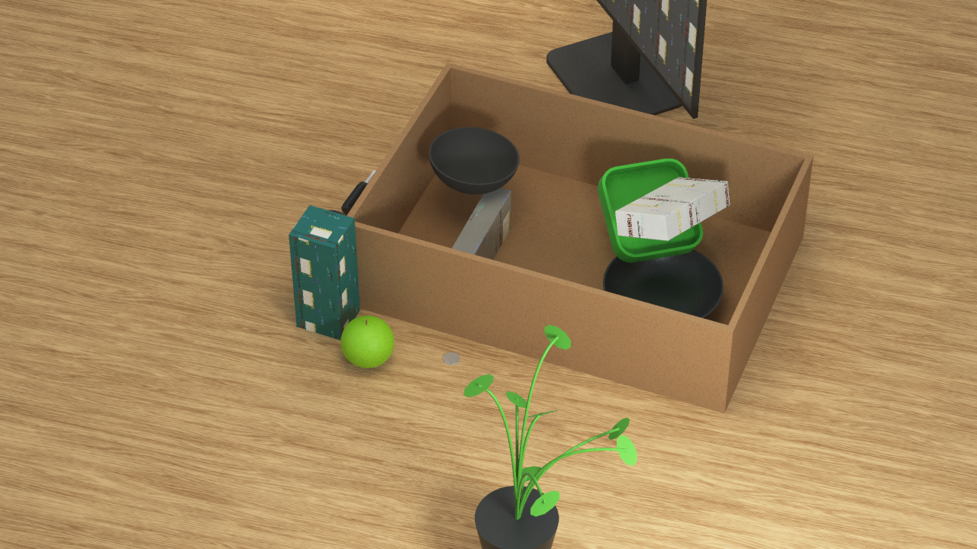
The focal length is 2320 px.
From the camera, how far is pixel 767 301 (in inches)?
136.22

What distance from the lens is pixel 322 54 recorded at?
155.61 inches

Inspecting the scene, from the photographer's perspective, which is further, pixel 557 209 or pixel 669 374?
pixel 557 209

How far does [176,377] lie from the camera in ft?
11.203

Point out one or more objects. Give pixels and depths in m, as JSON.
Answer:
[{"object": "box", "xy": [672, 208], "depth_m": 3.395}, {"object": "screwdriver", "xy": [355, 194], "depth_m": 3.668}]

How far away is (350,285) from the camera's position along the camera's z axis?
3.442 m

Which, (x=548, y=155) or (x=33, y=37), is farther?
(x=33, y=37)

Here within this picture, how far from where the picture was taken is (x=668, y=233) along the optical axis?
11.077 ft

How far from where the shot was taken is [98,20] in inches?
158.27

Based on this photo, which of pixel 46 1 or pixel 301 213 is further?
pixel 46 1

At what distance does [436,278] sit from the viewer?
3405 millimetres

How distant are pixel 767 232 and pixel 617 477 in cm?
56.1

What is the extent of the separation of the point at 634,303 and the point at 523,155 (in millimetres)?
522

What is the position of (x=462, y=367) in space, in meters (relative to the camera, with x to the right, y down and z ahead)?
(-0.038, 0.138, 3.427)

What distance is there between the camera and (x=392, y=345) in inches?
134.05

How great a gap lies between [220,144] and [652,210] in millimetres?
789

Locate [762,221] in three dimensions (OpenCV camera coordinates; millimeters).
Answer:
(427, -83, 3623)

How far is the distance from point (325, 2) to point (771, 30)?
776 millimetres
